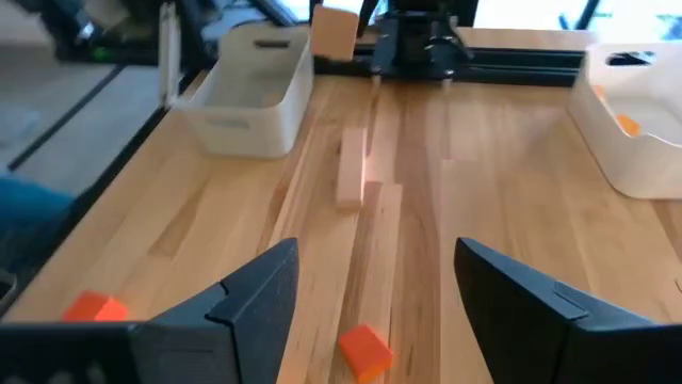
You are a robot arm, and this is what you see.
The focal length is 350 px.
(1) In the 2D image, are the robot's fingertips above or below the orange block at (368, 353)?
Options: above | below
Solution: above
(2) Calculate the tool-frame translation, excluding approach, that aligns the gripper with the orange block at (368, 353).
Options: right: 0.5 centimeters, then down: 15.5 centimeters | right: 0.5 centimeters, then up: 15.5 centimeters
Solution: right: 0.5 centimeters, then down: 15.5 centimeters
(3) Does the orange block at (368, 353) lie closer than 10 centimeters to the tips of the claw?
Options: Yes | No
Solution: No
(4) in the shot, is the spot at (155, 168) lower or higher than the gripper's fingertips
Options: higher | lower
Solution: higher
